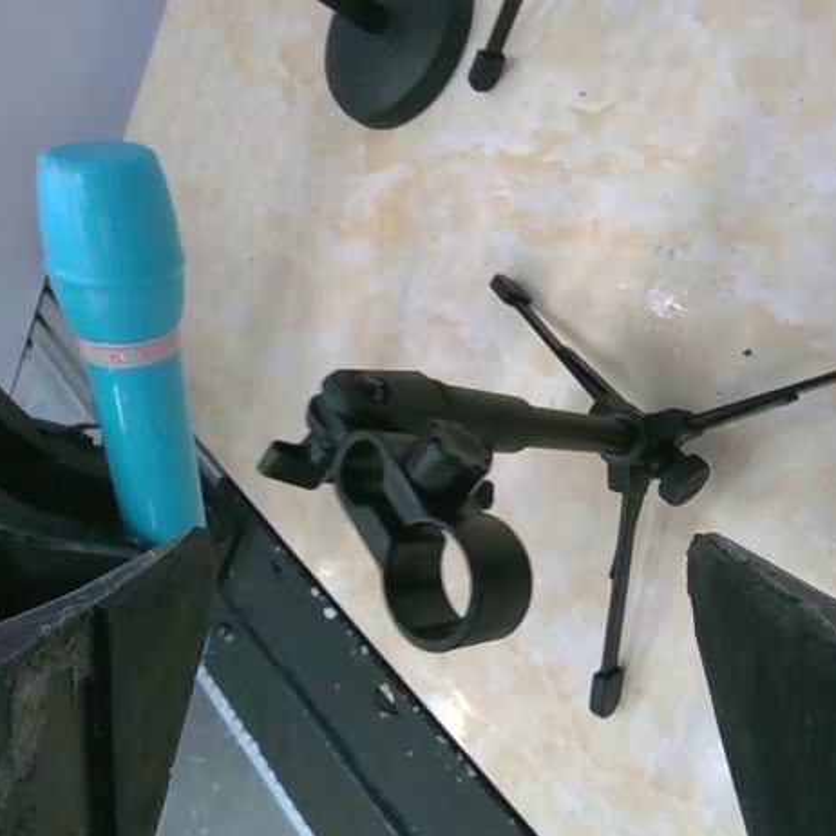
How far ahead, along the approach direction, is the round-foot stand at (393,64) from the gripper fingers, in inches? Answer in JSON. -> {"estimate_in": 14.6}
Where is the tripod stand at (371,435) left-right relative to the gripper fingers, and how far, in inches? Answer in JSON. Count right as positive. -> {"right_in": -0.7}
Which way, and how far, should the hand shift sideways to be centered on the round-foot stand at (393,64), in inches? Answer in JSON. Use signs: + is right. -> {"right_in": -1.5}
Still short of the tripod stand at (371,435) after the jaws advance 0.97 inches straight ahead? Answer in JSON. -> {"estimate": true}
